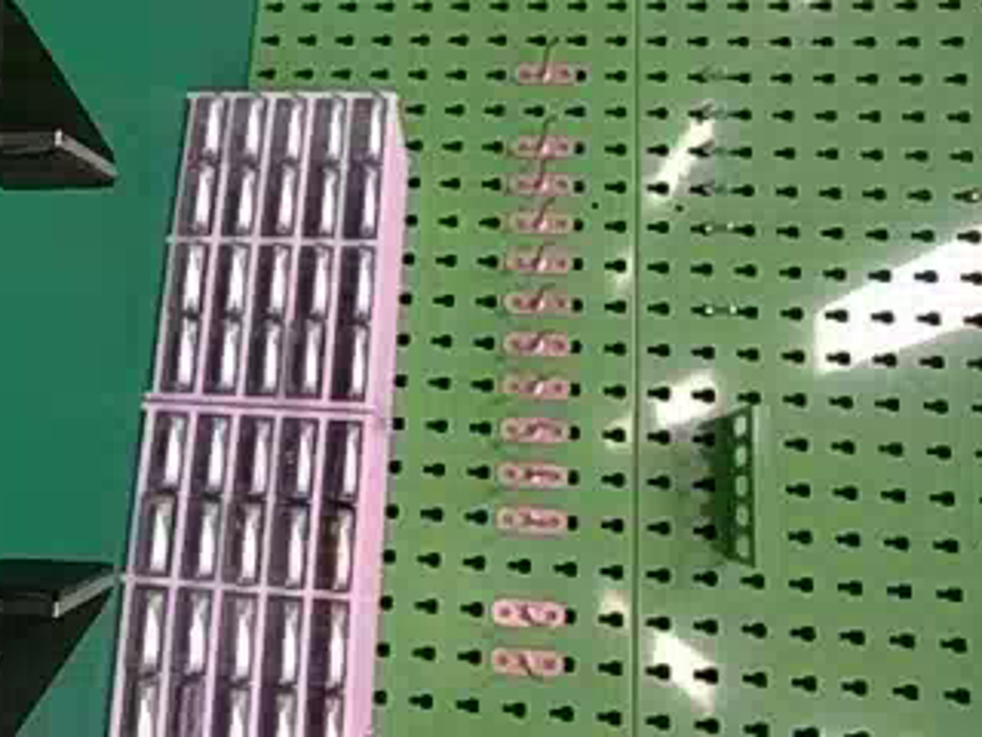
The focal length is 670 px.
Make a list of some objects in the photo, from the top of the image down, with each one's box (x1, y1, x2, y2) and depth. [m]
- silver metal part: [353, 249, 374, 322], 0.635 m
- silver metal part: [258, 319, 282, 393], 0.632 m
- silver metal part: [215, 319, 242, 393], 0.636 m
- silver metal part: [206, 418, 230, 494], 0.622 m
- silver metal part: [295, 421, 319, 497], 0.611 m
- silver metal part: [249, 421, 273, 494], 0.611 m
- silver metal part: [341, 424, 362, 501], 0.602 m
- silver metal part: [144, 494, 175, 577], 0.607 m
- silver metal part: [193, 501, 221, 580], 0.604 m
- silver metal part: [236, 504, 264, 583], 0.601 m
- silver metal part: [282, 507, 310, 590], 0.597 m
- silver metal part: [331, 510, 356, 593], 0.589 m
- silver metal part: [138, 590, 166, 673], 0.596 m
- silver metal part: [184, 593, 212, 676], 0.593 m
- silver metal part: [227, 596, 255, 682], 0.581 m
- silver metal part: [276, 599, 301, 685], 0.580 m

